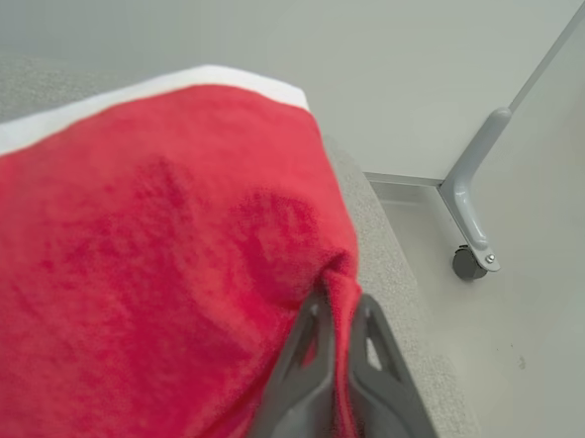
What's the 3D distance pixel 532,23 to the wheeled frame leg at 471,258 (centimetres)? Roughly is fine. Answer in JSON.
Answer:
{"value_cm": 38}
How far does the wheeled frame leg at 471,258 lie from the point of view of this shot (centimetres)? Roughly is fine. Answer in JSON.
Answer:
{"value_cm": 85}
How far is pixel 448,54 from pixel 60,31 (centimetres)? Roughly is fine. Answer in JSON.
Answer:
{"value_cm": 49}
the depth at pixel 354,68 (centimetres)? Roughly is fine. Answer in JSON.
Answer:
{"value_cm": 67}
Can you tell how far pixel 355,36 is from the camera (centimetres)? Roughly is fine. Answer in JSON.
Answer:
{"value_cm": 64}
Is pixel 359,1 at less than 100 centimetres from the camera? Answer in JSON.
Answer:
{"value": true}
How far away does pixel 448,54 sit from the point where this was shot (centimetres)? Roughly is fine. Answer in JSON.
Answer:
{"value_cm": 69}
Do you think pixel 60,31 or pixel 532,23 is closer to the camera? Answer in JSON.
Answer:
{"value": "pixel 60,31"}
